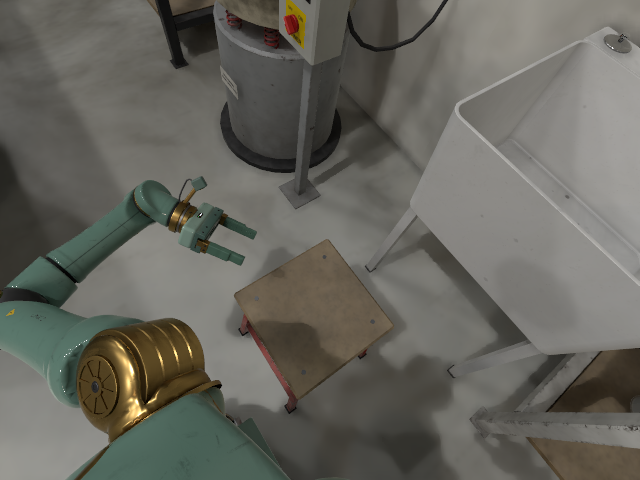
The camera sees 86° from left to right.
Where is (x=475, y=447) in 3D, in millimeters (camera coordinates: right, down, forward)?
(538, 718, 1195)

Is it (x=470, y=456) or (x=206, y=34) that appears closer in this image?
(x=470, y=456)

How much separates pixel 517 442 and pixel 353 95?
5.611 feet

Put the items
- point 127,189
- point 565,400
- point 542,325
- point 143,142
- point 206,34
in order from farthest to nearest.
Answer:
point 206,34 > point 143,142 > point 127,189 > point 565,400 > point 542,325

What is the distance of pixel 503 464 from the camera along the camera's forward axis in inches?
46.52

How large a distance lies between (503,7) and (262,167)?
41.49 inches

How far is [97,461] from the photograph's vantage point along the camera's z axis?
275 mm

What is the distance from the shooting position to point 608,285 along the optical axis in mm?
588

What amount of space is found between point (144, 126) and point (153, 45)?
0.59 m

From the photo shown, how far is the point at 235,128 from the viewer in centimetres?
157.3

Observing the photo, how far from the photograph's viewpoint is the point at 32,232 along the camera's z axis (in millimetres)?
1354

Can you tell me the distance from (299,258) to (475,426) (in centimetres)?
90.4

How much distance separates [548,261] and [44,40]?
2468mm

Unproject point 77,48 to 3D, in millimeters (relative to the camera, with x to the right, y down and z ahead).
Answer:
(-1277, -1008, 1818)

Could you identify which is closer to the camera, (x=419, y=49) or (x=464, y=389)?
(x=464, y=389)

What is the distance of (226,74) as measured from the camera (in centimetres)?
132.7

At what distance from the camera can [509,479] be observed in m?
1.16

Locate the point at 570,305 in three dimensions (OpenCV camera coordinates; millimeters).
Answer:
(492, 129, 678)

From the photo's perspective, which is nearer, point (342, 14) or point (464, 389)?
point (342, 14)

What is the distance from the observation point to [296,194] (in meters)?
1.56

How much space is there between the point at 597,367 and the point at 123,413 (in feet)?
4.56

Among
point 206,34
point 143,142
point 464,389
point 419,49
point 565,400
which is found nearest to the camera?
point 565,400

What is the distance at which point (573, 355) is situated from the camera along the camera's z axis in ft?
3.78
